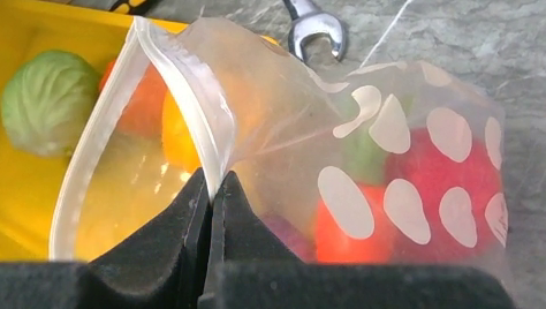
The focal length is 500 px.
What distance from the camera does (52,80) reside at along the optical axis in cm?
41.1

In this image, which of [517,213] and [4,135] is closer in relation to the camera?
[517,213]

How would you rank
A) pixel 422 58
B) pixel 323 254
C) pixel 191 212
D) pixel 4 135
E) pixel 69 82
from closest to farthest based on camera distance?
pixel 191 212, pixel 323 254, pixel 422 58, pixel 69 82, pixel 4 135

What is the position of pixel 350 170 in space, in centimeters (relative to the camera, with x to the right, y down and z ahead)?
(2.8, 0.5, 18.5)

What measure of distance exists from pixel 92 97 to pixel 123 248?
371 mm

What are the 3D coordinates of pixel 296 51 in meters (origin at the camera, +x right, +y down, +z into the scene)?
(0.019, -0.085, 0.407)

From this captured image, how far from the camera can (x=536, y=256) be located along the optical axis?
31.6cm

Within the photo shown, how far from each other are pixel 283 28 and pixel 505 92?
180 millimetres

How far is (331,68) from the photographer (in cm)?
39.7

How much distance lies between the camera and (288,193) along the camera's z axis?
162mm

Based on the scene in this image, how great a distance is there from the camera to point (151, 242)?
0.291ft

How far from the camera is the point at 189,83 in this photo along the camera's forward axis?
0.133 m

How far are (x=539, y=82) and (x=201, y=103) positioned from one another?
11.26 inches

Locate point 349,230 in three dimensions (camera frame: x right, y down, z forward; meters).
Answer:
(0.026, 0.026, 0.177)

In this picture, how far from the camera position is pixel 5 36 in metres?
0.532

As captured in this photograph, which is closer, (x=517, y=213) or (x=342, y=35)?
(x=517, y=213)

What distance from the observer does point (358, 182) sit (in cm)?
18.7

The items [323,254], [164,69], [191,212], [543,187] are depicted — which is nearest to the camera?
[191,212]

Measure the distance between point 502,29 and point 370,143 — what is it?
217mm

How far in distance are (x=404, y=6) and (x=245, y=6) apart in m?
0.142

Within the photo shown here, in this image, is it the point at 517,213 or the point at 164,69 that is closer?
the point at 164,69

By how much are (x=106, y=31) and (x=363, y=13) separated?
23.5cm

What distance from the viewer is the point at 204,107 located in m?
0.129
